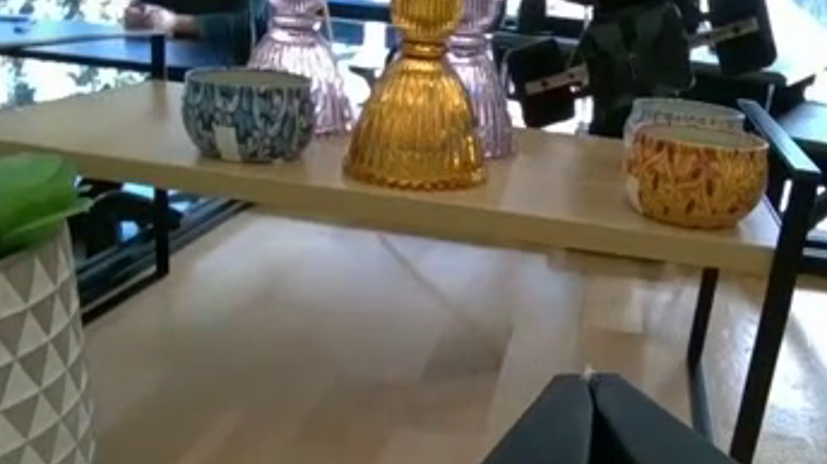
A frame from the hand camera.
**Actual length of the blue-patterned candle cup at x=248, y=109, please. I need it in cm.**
Roughly 5.9 centimetres.

